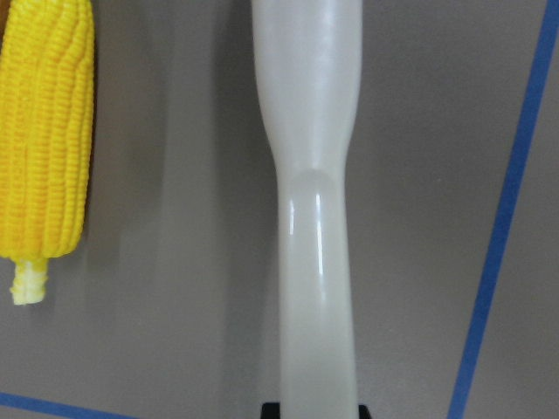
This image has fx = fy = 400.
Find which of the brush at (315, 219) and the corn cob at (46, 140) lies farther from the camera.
corn cob
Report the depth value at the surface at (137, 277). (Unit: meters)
0.269
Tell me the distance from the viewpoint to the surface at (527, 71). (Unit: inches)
9.2
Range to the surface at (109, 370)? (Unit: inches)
11.0
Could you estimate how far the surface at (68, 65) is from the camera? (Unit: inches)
8.5
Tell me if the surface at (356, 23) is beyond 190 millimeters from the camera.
no
